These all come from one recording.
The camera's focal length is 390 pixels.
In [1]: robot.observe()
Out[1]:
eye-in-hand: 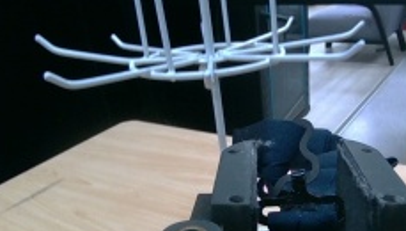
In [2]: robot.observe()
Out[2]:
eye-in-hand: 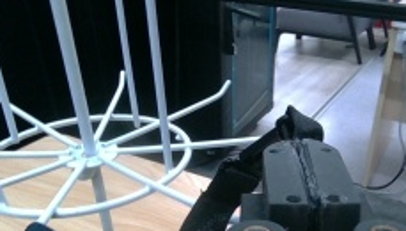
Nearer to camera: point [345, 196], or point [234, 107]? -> point [345, 196]
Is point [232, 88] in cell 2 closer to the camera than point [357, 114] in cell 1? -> yes
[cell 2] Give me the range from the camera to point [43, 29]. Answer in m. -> 1.42m
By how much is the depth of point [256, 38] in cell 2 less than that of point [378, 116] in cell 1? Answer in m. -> 0.31m
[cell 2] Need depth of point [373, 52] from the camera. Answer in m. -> 3.37m
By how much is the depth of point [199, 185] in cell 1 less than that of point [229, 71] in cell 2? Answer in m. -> 1.12m
